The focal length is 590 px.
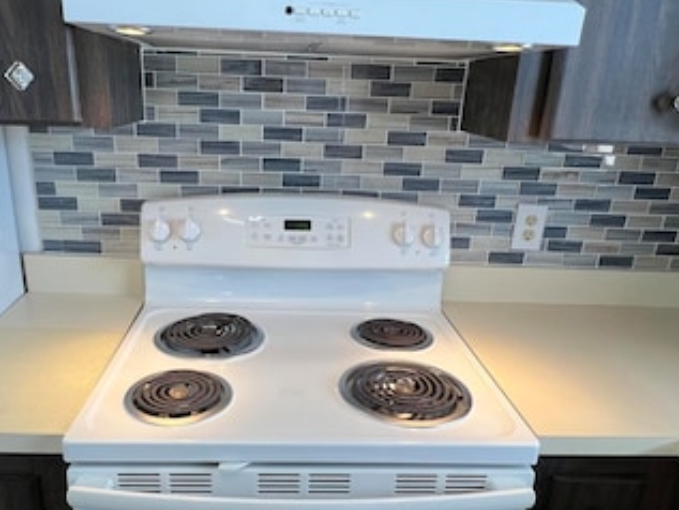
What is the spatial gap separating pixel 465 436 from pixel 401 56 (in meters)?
0.88

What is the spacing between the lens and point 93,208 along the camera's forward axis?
4.79 ft

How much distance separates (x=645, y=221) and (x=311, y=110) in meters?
0.93

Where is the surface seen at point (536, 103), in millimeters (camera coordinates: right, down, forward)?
(374, -288, 1193)

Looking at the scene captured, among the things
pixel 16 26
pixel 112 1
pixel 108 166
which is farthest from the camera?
pixel 108 166

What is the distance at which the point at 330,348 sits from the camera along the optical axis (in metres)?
1.30

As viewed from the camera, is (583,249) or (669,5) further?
(583,249)

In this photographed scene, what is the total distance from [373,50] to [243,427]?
2.86 ft

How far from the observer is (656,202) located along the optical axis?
1.62m

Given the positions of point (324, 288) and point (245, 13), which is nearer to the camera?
point (245, 13)

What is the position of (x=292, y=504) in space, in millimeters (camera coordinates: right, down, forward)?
(-80, 407, 931)

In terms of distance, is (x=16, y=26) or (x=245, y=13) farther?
(x=16, y=26)

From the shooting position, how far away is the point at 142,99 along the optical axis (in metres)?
1.39

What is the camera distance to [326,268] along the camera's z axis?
1442 millimetres

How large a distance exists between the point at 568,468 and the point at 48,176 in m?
1.33

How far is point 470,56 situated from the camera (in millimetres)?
1384

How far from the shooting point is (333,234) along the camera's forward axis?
1.44 metres

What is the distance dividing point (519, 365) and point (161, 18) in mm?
983

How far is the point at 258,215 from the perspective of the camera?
1.42m

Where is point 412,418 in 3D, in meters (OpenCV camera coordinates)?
(0.12, 0.29, 1.03)

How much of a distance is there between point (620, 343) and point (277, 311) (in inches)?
32.5

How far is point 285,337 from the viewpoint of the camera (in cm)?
133

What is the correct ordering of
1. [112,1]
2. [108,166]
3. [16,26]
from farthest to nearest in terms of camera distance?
[108,166] > [16,26] > [112,1]
